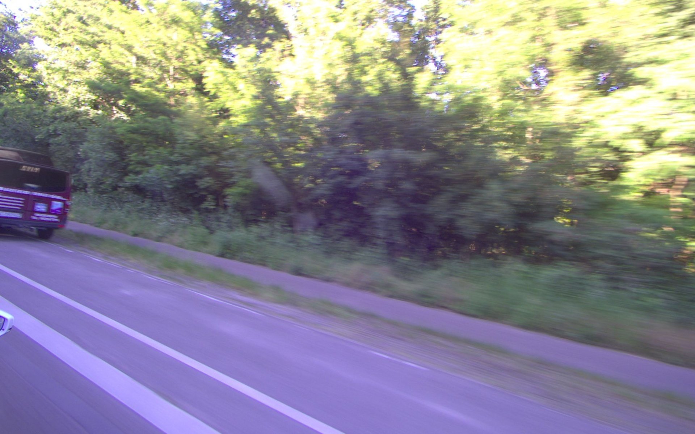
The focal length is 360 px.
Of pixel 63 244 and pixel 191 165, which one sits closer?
pixel 63 244

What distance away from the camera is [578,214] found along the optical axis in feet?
33.9

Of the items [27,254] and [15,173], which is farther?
[15,173]

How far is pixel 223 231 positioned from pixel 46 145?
20.5 meters

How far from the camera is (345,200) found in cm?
1173

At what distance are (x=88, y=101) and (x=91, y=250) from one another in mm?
18275

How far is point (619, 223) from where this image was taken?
8.63 m

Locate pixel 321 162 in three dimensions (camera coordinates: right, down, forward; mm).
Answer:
(-824, -1876, 10866)

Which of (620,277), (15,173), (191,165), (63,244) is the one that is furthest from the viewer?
(191,165)

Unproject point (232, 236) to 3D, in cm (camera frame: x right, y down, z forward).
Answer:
(-389, 32, 1195)

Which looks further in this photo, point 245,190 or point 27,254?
point 245,190

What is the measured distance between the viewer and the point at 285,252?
1111cm

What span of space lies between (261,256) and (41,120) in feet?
83.0

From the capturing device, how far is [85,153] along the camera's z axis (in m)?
20.4

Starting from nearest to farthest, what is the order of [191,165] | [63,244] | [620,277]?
1. [620,277]
2. [63,244]
3. [191,165]

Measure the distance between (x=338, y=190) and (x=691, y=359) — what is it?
8.53 m

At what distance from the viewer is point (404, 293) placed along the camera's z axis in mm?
8681

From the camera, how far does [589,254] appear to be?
823 cm

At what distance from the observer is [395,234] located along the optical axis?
9.40 meters

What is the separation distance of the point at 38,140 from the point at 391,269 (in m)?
23.8

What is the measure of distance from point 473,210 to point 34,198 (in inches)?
456

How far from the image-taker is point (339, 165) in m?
9.59

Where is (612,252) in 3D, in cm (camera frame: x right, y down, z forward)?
(590, 55, 800)
